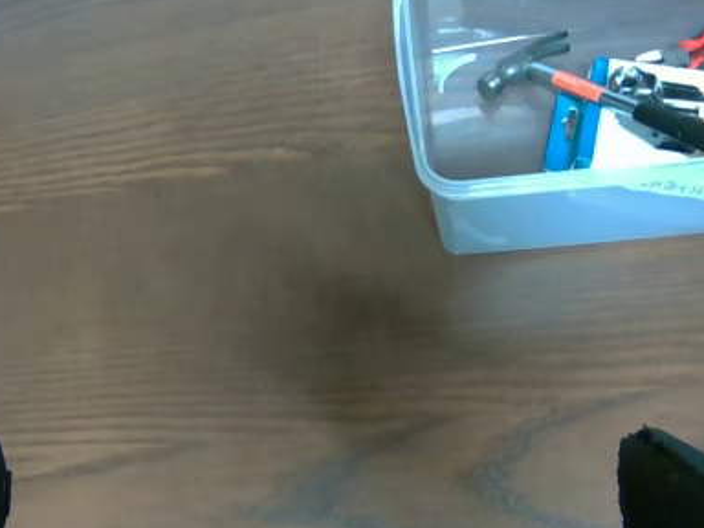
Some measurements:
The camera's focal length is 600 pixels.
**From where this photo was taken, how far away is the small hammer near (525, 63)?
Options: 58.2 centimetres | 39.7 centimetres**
39.7 centimetres

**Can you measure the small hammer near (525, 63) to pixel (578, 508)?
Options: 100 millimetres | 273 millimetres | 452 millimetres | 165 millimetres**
273 millimetres

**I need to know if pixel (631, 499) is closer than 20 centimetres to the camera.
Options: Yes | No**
Yes

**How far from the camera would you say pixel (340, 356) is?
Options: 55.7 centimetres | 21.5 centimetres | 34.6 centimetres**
34.6 centimetres

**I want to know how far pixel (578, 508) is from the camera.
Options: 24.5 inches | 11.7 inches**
11.7 inches

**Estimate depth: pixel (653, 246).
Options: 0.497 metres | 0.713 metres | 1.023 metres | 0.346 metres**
0.346 metres

